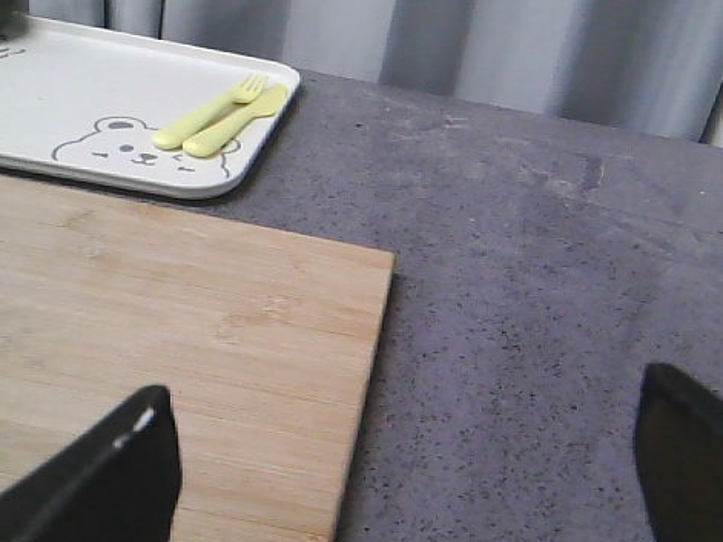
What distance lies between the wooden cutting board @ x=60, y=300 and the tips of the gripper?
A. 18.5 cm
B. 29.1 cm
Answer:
B
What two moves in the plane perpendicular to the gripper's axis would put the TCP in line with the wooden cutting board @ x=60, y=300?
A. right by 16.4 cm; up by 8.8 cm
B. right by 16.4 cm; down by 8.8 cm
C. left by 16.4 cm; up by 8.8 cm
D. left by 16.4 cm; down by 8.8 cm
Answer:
D
